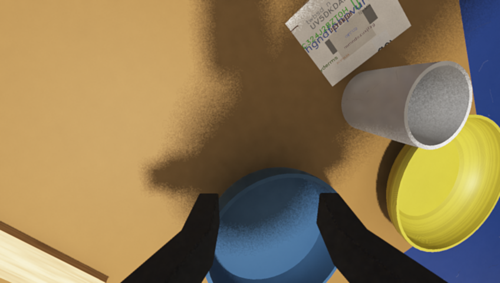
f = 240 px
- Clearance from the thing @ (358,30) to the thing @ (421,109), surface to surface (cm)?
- 0.7 centimeters
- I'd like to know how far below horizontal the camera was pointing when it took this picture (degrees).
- 70 deg
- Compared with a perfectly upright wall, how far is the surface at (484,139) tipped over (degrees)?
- 31 deg
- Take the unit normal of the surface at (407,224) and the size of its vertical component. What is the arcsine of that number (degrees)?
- 53 deg
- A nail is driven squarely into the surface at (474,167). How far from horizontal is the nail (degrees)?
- 50 deg
